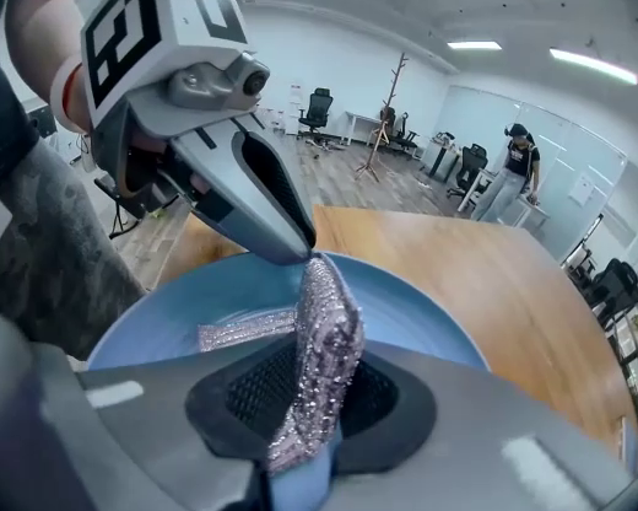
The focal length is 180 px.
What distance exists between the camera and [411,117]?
11.890 ft

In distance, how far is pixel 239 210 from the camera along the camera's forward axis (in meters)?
0.083

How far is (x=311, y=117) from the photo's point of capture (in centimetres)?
321.8

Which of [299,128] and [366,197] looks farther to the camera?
[299,128]

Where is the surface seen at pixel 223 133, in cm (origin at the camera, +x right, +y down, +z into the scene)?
(-5.1, -6.5, 8.1)

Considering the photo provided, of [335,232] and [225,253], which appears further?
[335,232]

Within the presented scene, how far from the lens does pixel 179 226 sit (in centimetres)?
119.9

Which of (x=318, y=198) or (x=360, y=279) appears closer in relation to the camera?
(x=360, y=279)

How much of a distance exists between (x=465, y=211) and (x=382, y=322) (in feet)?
11.453

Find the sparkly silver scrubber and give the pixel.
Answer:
(325,333)

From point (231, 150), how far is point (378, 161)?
395.6cm

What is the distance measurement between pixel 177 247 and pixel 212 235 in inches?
1.53

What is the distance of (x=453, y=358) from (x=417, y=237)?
173mm

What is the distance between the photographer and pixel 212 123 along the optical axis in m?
0.075

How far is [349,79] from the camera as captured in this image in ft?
10.010

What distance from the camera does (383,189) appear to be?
239.8 centimetres

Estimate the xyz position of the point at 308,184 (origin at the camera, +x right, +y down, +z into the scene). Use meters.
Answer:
(-0.120, -0.824, 2.068)

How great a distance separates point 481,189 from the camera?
7.139 feet
